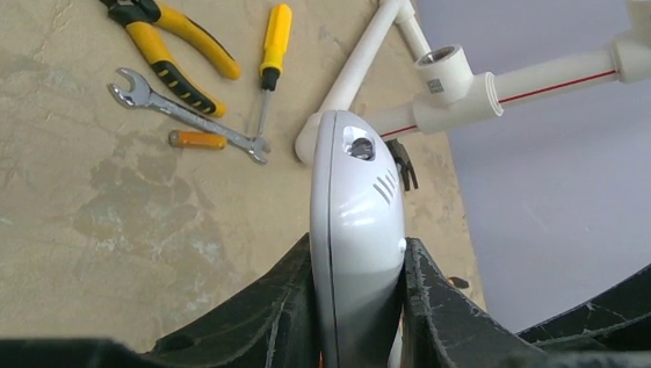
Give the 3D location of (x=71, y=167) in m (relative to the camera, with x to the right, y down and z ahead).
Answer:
(-0.135, -0.009, 0.286)

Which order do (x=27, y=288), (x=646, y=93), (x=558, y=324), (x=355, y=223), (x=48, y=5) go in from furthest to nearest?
1. (x=646, y=93)
2. (x=48, y=5)
3. (x=27, y=288)
4. (x=558, y=324)
5. (x=355, y=223)

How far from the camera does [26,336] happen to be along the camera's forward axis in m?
0.25

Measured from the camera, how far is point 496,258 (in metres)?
0.81

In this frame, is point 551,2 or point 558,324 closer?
point 558,324

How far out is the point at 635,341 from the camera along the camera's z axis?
0.533 ft

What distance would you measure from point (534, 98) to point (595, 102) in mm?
476

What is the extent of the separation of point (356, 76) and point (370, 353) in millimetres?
439

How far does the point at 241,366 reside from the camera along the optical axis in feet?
0.20

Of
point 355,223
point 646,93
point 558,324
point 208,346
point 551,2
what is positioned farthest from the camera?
point 551,2

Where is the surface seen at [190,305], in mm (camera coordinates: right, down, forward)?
(-82, 76, 327)

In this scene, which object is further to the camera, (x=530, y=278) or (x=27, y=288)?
(x=530, y=278)

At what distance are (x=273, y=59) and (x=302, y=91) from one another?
5.9cm

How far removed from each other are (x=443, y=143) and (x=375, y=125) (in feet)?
1.34

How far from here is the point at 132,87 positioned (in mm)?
326

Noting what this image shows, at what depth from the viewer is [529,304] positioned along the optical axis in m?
0.78

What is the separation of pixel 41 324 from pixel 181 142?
133 mm

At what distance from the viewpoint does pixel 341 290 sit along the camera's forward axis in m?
0.11

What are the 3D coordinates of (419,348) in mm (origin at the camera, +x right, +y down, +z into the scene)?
(15, 27, 81)

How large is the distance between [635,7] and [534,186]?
0.54 metres

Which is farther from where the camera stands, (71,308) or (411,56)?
(411,56)

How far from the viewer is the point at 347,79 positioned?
51.5cm

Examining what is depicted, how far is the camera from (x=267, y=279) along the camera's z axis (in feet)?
0.35
